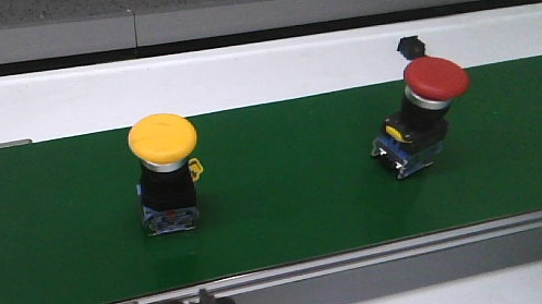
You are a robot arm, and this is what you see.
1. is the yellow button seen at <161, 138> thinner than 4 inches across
Yes.
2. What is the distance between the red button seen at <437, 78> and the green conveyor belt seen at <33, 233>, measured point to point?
10.6 inches.
